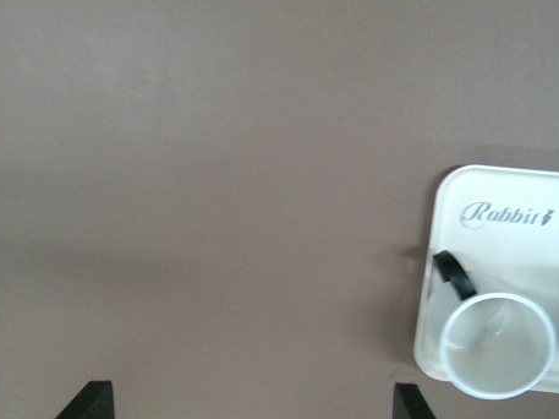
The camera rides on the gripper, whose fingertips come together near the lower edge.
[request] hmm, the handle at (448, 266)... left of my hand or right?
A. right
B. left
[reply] A.
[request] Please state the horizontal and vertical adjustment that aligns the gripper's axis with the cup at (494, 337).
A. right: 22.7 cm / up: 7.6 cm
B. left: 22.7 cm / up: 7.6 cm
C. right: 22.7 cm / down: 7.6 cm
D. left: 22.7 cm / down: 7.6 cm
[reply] C.
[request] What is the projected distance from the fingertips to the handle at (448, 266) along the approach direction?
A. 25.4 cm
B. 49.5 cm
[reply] A.
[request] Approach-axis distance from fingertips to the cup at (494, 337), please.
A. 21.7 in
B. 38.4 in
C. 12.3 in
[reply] C.
